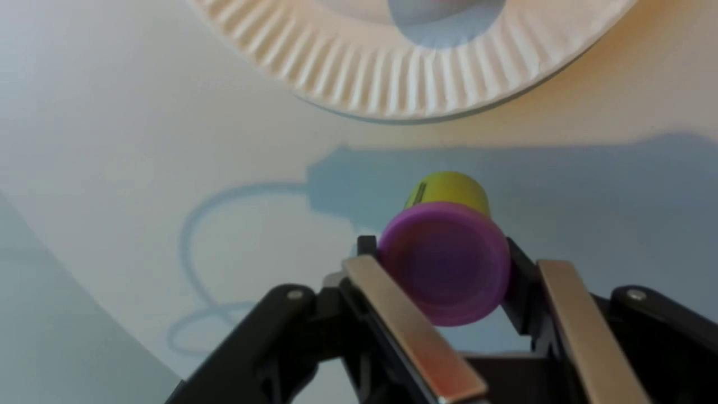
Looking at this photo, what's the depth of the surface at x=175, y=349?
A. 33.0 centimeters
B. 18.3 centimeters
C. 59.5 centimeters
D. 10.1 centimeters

A

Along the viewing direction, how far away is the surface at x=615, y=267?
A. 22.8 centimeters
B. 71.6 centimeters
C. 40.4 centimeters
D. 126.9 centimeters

A

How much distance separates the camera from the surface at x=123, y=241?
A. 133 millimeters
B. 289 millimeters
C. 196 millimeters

B

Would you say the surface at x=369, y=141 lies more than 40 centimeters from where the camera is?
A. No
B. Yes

A

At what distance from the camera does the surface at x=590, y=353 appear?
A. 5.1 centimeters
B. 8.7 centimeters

B

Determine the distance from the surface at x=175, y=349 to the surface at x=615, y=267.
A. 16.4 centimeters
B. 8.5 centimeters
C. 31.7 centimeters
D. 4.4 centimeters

C

